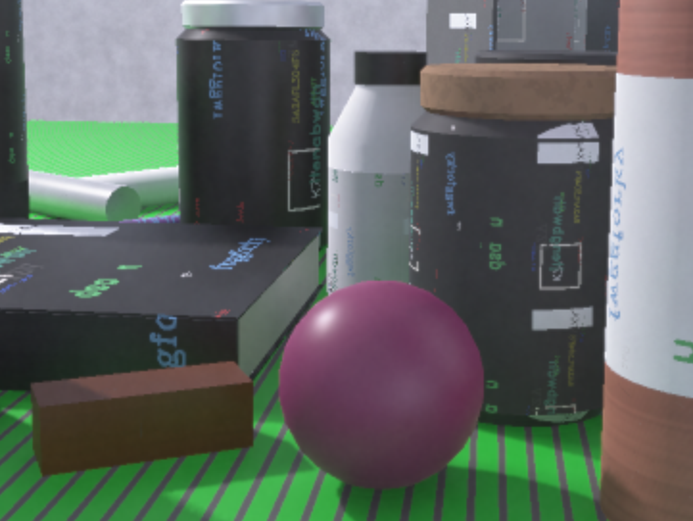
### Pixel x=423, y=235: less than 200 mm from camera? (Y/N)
N

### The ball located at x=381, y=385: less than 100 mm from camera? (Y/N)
N

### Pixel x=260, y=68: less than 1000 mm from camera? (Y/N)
Y

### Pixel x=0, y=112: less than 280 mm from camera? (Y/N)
N

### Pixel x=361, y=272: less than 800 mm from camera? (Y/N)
Y

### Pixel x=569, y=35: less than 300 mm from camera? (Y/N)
N

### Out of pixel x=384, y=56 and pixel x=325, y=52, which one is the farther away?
pixel x=325, y=52

